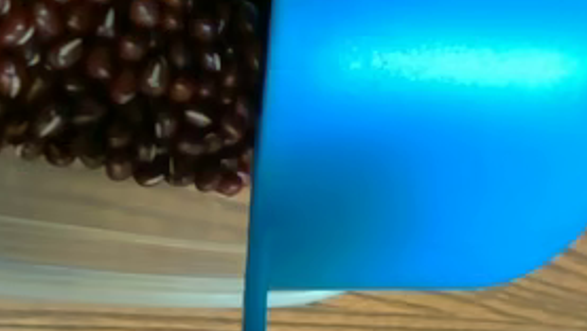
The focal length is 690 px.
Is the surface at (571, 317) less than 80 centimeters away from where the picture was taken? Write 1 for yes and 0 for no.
1
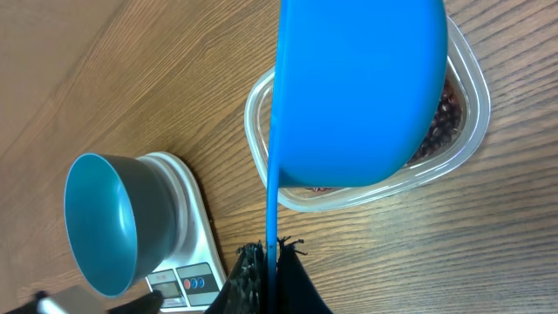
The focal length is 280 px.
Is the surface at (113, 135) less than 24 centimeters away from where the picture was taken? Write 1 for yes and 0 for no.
0
